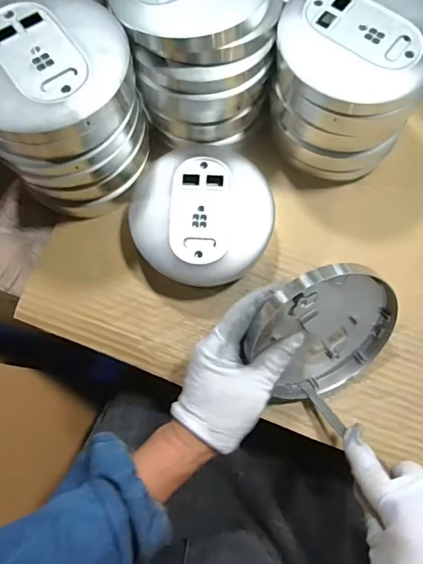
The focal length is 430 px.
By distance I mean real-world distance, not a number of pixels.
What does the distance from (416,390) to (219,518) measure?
0.228m

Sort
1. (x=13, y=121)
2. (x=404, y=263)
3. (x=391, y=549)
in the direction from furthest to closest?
(x=404, y=263) → (x=13, y=121) → (x=391, y=549)

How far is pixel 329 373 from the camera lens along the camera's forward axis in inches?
16.29

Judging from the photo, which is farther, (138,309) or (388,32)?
(138,309)

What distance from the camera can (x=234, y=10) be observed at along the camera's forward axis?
0.337 m

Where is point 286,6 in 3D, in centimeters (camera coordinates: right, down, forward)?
(6.3, -23.4, 35.3)

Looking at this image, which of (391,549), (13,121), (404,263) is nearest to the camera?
(391,549)

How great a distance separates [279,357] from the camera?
0.348 metres

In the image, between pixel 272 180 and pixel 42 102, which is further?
pixel 272 180

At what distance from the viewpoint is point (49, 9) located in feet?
1.110

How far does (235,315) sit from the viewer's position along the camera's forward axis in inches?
13.33

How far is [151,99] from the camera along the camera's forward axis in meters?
0.408

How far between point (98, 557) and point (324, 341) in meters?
0.241

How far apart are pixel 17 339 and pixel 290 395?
639 millimetres

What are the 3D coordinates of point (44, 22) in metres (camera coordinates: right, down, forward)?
(-0.131, -0.204, 0.335)

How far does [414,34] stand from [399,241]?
193 millimetres

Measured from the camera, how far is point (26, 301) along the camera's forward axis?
439 millimetres

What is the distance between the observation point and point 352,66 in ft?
1.128

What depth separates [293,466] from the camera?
0.483 meters

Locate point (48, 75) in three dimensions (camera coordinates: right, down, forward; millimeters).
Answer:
(-123, -156, 322)

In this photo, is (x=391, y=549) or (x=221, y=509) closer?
(x=391, y=549)

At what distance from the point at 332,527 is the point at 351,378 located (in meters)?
0.162

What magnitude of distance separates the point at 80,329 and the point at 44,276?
6.7cm
